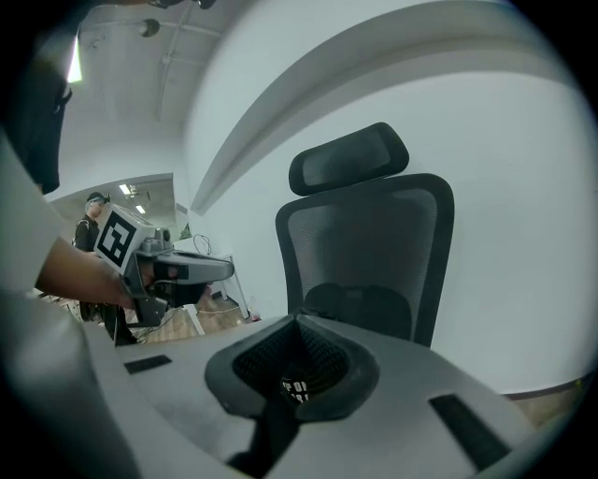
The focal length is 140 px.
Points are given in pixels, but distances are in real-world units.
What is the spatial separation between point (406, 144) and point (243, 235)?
1037mm

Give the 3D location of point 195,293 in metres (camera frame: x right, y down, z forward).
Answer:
(-0.147, 0.074, 0.167)

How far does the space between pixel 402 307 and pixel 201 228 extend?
7.588ft

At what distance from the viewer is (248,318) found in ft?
4.55

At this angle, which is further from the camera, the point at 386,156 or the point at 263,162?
the point at 263,162

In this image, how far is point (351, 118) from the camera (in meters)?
0.36

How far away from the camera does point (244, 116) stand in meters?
0.49

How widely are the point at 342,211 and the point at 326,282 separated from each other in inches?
8.61

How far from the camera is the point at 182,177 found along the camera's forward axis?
1.66m

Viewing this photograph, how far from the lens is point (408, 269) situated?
0.954 feet

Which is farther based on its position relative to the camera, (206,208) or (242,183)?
(206,208)

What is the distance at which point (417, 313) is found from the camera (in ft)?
0.86

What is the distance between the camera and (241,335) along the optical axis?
0.07m

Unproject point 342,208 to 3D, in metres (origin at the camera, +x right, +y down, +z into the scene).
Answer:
(0.125, -0.095, 0.393)

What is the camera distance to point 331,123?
412 mm

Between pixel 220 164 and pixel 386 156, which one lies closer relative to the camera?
pixel 386 156

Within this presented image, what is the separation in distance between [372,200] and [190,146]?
2039 mm

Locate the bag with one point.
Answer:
(360, 301)
